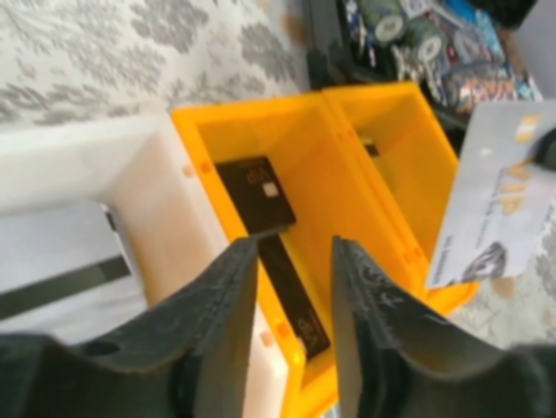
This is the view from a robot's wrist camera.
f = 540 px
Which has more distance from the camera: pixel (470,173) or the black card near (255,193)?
The black card near (255,193)
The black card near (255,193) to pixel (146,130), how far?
11.8 cm
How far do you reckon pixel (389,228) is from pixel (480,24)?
40.4 cm
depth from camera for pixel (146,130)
26.2 cm
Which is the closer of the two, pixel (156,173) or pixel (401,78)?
Pixel (156,173)
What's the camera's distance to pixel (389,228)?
33.6 cm
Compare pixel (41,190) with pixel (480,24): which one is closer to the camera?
Pixel (41,190)
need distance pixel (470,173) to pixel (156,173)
15.2 cm
